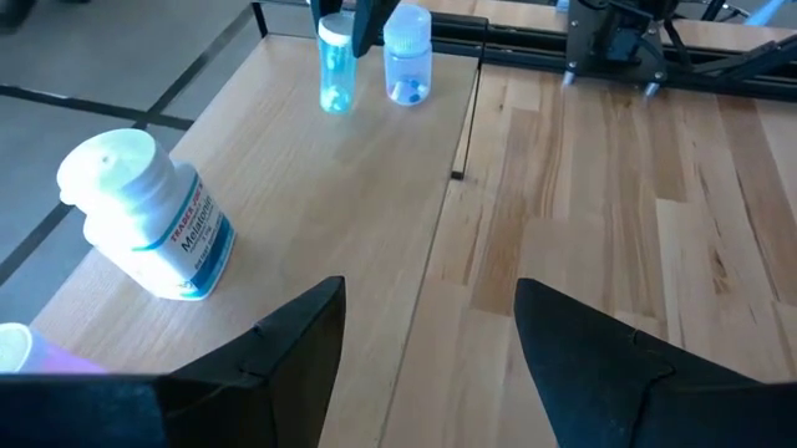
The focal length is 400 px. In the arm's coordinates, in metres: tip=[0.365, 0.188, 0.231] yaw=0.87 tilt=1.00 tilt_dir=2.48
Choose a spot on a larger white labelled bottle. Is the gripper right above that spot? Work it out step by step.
Larger white labelled bottle: pixel (142, 218)
Where the gripper would land: below the picture
Gap right in the picture ~ -0.120 m
Gap up in the picture ~ 0.053 m
Picture right, in the arm's axes = (cos(yaw), sin(yaw)) = (cos(0.87), sin(0.87)) = (0.645, 0.764)
Picture up, in the arm's axes = (-sin(yaw), cos(yaw)) = (-0.764, 0.645)
Move = gap right * picture right + gap up * picture up = -0.120 * (0.645, 0.764) + 0.053 * (-0.764, 0.645) = (-0.118, -0.057) m
Goal = tip + move = (0.365, 0.188) + (-0.118, -0.057) = (0.247, 0.131) m
Distance to move = sqrt((-0.118)**2 + (-0.057)**2) = 0.131 m
Lined up (within 0.02 m)? 0.131 >= 0.02, so no
